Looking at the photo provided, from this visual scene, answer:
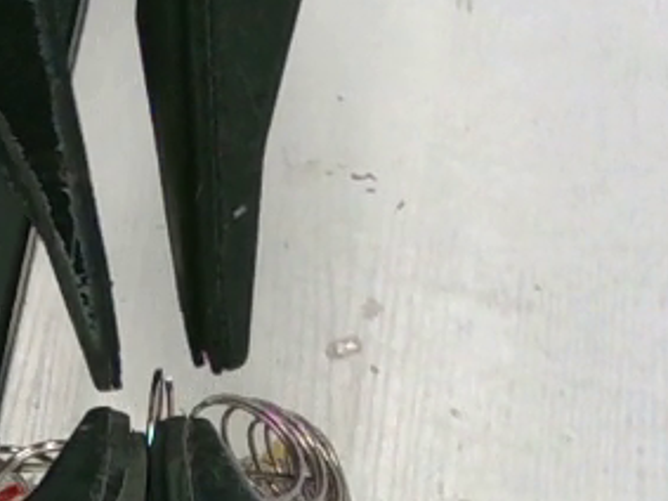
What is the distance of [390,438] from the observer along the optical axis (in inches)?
13.26

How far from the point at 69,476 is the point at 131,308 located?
0.23 m

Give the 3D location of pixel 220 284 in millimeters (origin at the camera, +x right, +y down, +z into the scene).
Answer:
(-18, 5, 157)

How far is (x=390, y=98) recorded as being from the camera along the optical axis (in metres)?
0.38

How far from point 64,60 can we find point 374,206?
23.5 centimetres

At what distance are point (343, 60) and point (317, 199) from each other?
56mm

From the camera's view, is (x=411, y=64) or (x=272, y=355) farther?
(x=411, y=64)

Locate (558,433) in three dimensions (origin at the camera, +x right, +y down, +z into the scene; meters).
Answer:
(0.071, 0.060, 0.347)

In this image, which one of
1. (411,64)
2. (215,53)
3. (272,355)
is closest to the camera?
(215,53)

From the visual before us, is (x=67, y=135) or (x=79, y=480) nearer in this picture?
(x=79, y=480)

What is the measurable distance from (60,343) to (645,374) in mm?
195

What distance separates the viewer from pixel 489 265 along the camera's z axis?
0.36 meters

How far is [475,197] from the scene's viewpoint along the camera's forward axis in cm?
37.2

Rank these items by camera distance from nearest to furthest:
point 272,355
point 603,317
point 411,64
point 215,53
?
point 215,53, point 272,355, point 603,317, point 411,64

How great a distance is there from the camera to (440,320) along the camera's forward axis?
354 mm

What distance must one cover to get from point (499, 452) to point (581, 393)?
3.5 centimetres

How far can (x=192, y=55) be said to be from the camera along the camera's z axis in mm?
140

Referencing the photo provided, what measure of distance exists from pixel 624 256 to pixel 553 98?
6.3 centimetres

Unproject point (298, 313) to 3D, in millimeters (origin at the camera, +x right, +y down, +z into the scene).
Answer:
(-13, 21, 347)

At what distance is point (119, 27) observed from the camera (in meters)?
0.38

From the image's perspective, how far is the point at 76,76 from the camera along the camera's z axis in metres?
0.37

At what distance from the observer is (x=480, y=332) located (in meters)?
0.35

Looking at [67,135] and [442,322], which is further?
[442,322]
